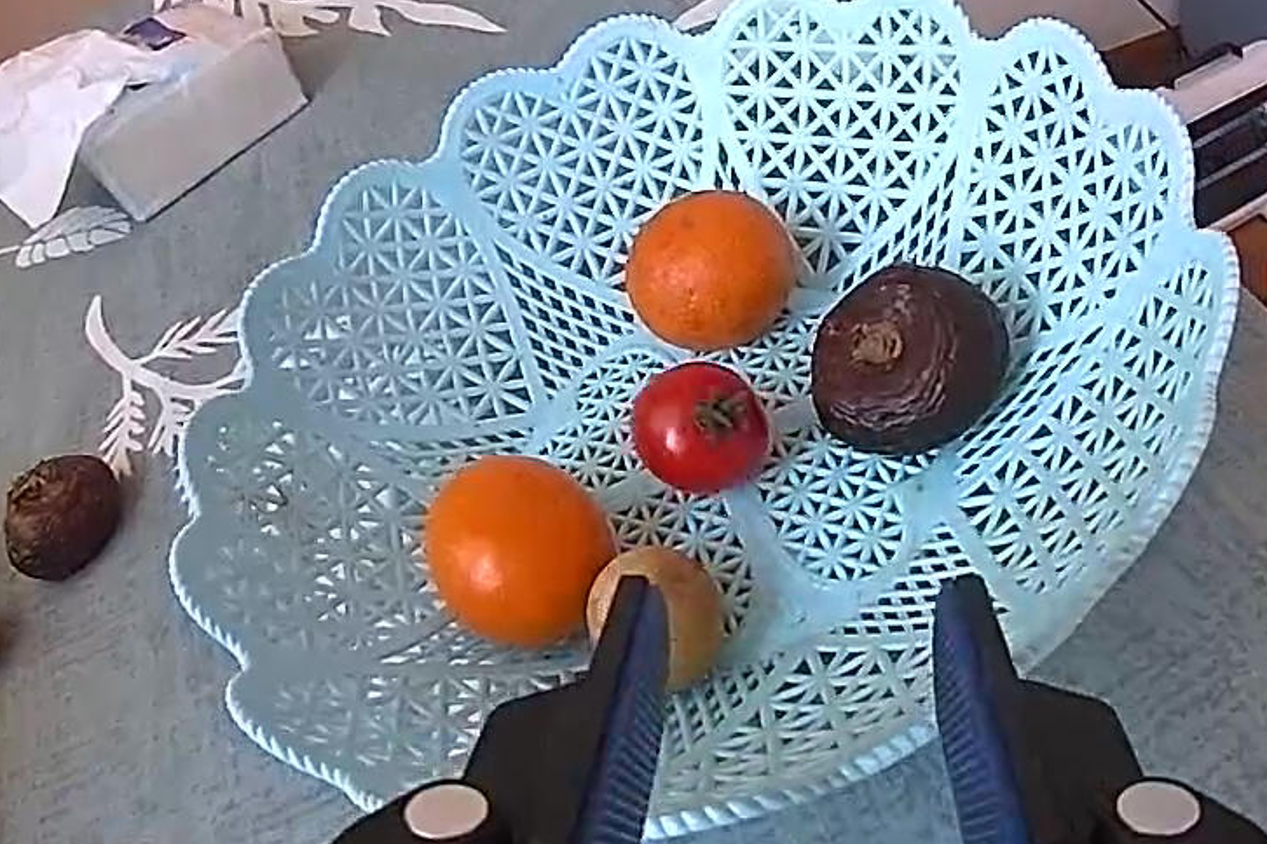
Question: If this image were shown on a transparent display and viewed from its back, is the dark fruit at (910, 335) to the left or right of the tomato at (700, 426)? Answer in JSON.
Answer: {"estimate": "left"}

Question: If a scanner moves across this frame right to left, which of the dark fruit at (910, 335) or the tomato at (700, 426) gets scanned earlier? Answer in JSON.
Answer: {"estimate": "the dark fruit"}

